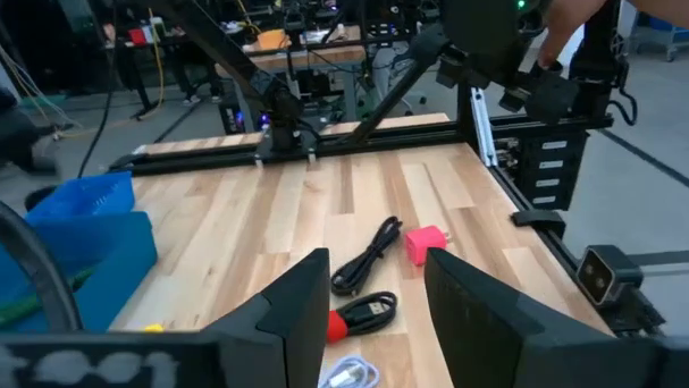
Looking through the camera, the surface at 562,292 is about 0.377 meters away.
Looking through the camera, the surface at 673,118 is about 2.664 meters away.
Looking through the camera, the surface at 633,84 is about 3.405 meters away.
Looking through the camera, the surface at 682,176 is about 1.999 meters away.
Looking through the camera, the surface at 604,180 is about 2.052 meters away.
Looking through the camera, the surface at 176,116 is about 3.864 meters away.
